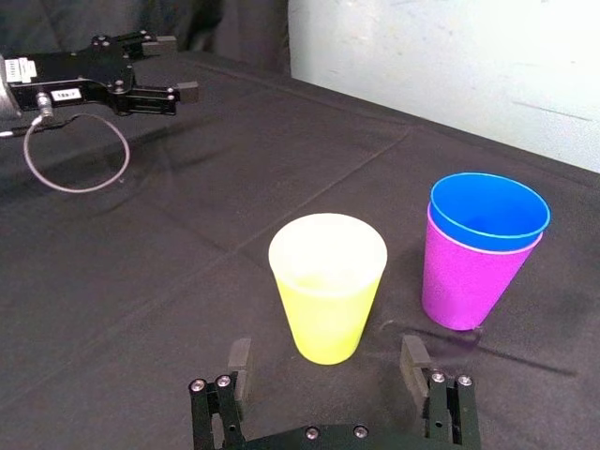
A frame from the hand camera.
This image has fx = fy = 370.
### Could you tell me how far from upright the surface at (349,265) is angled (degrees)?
4

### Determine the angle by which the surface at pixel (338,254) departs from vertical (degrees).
9

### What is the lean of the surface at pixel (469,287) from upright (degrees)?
6

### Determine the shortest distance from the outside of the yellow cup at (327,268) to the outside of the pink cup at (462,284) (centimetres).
3.3

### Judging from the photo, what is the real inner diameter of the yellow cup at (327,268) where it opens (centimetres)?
5.8

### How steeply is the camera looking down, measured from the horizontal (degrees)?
40

